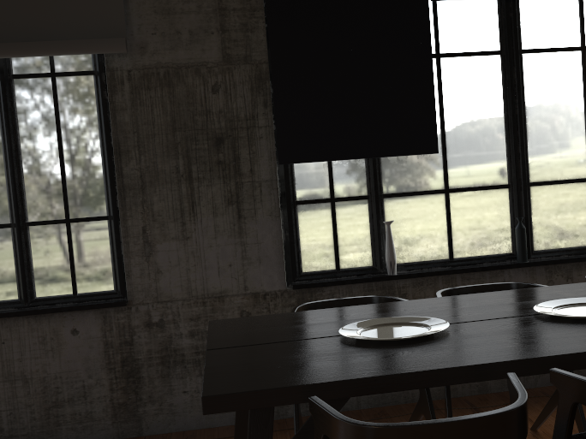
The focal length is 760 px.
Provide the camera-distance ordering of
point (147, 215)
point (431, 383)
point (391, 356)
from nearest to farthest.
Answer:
point (431, 383) → point (391, 356) → point (147, 215)

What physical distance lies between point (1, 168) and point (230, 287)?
180 cm

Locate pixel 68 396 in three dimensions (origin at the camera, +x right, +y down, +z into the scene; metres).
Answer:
(-1.59, 1.26, 5.51)

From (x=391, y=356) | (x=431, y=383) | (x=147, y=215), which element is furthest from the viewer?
(x=147, y=215)

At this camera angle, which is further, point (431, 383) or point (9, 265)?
point (9, 265)

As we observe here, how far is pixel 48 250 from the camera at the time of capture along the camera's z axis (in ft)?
18.2

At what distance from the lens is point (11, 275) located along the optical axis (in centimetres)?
554

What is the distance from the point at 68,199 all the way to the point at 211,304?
126 centimetres

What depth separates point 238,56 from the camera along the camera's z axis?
18.1 ft

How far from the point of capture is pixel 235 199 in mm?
5561

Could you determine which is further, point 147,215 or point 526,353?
point 147,215

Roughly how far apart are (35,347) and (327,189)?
237 cm

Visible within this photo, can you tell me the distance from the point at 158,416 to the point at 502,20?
3.94 meters

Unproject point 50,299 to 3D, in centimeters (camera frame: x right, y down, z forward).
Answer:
(-173, 58, 556)

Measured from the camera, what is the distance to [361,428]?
2.32 m

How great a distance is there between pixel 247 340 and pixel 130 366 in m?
2.11

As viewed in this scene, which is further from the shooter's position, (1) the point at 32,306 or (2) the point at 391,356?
(1) the point at 32,306

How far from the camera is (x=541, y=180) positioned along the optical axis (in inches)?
231

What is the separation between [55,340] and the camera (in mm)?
5488

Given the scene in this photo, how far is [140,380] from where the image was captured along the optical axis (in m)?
5.55

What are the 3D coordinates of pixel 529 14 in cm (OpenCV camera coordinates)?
(183, -159, 581)

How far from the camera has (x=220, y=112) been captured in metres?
5.53

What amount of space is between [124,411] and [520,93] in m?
3.80
